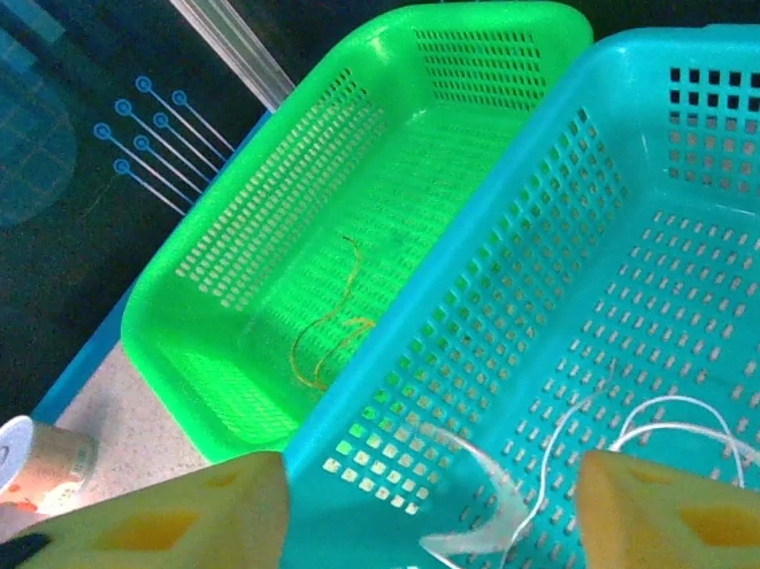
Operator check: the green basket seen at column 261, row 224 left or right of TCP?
left

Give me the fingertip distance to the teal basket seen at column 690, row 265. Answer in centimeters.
28.4 centimeters

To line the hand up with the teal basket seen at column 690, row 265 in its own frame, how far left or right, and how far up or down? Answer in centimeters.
right: 16.2 centimeters and down: 6.0 centimeters

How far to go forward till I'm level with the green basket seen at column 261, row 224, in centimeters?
38.2 centimeters

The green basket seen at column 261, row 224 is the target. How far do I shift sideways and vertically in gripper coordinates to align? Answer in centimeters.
left: 15.0 centimeters and down: 9.1 centimeters

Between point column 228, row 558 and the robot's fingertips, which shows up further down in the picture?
point column 228, row 558

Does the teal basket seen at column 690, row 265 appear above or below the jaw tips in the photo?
above

